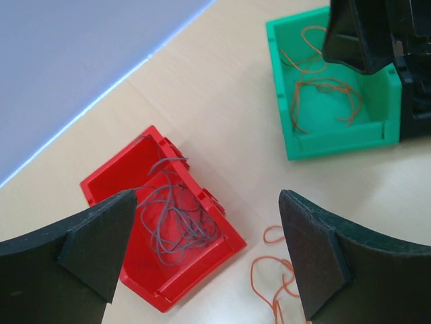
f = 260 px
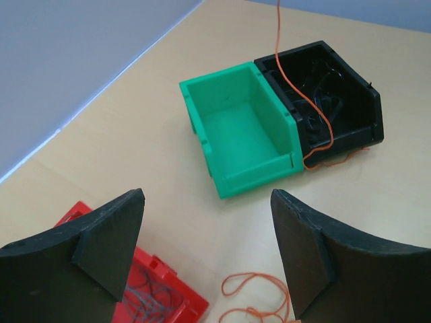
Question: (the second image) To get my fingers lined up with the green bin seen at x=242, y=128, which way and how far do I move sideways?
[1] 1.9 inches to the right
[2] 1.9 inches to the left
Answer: 1

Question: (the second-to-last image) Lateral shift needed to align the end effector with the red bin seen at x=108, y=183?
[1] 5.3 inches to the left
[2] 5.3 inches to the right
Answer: 1

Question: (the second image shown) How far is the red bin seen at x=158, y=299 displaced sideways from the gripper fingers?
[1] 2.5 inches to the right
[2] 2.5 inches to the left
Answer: 2

